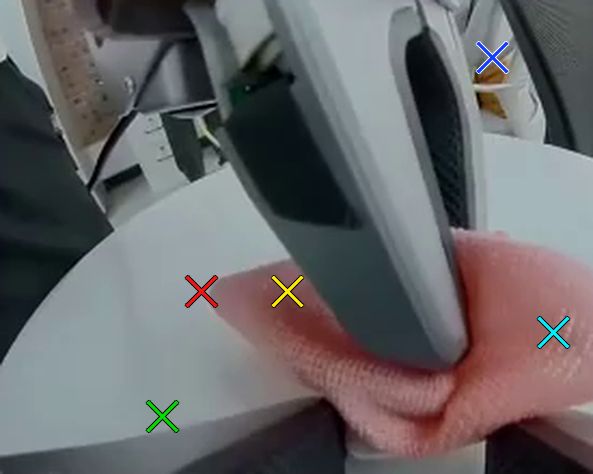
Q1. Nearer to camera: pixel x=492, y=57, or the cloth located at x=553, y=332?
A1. the cloth located at x=553, y=332

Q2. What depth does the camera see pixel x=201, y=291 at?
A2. Its depth is about 199 mm.

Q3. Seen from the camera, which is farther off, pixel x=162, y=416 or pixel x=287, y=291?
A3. It would be pixel x=162, y=416.

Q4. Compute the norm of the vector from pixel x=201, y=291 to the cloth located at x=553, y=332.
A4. They're about 182 mm apart.

